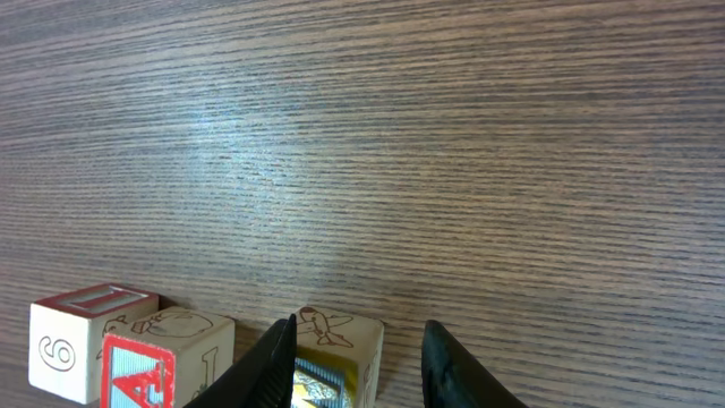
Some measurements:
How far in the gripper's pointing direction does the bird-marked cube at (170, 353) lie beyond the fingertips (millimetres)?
About 10 millimetres, forward only.
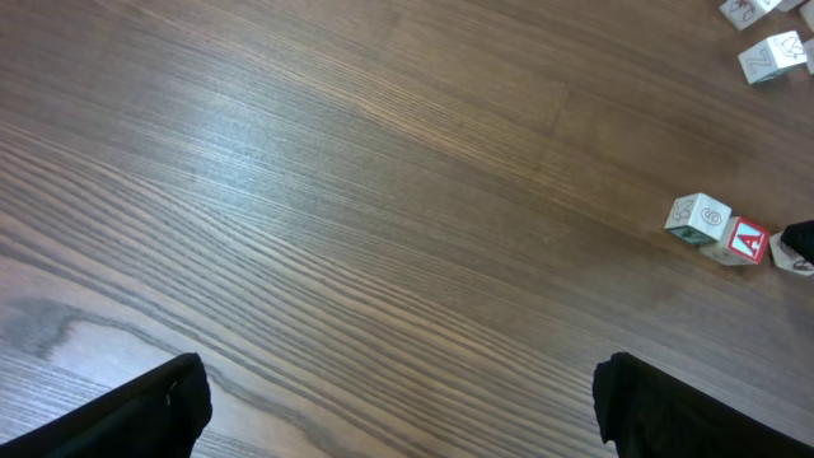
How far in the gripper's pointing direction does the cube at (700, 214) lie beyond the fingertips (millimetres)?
About 230 millimetres, forward only.
